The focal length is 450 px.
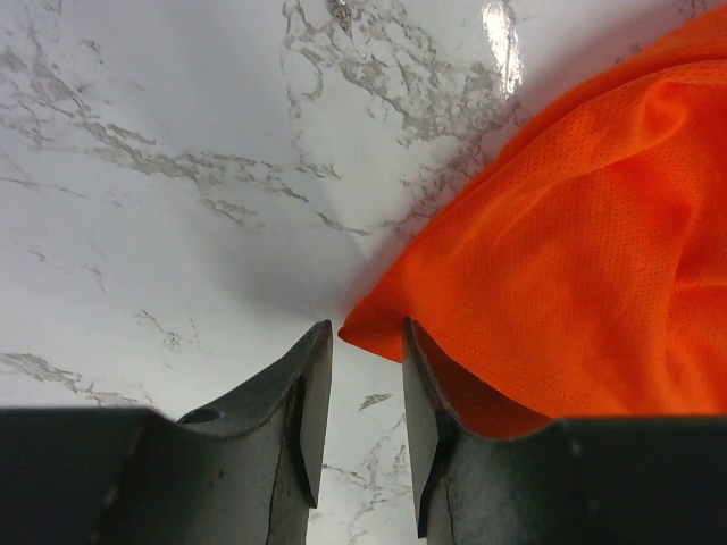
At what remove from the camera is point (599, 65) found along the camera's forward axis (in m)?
0.119

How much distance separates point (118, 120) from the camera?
114mm

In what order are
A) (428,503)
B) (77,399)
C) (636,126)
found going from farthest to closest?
(77,399)
(636,126)
(428,503)

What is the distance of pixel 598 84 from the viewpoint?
11.5 cm

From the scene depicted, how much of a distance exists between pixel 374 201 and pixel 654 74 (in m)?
0.079

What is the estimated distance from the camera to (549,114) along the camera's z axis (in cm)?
12.0

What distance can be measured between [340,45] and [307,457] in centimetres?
9.7

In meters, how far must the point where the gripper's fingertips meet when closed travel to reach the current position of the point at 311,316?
0.020

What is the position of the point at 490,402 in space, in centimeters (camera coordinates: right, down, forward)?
(2.2, 2.3, 8.1)

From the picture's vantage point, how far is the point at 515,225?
140 mm

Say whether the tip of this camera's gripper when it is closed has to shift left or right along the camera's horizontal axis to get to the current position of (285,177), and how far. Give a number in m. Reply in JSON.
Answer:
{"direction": "left", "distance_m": 0.022}

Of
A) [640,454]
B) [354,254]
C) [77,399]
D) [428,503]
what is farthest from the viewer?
[77,399]

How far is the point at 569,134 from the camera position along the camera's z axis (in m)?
0.114

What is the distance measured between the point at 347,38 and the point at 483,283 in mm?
86

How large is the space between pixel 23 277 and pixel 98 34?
7.9 cm

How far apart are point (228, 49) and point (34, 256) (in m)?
0.087

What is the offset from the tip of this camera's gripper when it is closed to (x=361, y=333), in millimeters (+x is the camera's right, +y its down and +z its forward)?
(-1, 2, 6)

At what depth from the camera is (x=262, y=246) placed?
5.48 inches

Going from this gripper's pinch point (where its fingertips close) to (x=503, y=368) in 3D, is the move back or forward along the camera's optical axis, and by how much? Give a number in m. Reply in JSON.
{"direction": "forward", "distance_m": 0.024}

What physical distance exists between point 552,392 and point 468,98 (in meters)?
0.124

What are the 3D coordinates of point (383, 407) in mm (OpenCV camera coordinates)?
(6, 56, 187)

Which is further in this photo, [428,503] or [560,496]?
[428,503]

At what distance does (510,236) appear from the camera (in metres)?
0.142

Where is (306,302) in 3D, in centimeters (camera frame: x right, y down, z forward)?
(-2.2, 1.0, 15.3)

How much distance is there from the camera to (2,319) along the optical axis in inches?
5.67

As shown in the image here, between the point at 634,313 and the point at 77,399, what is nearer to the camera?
the point at 634,313

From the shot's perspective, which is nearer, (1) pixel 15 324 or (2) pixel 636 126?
(2) pixel 636 126
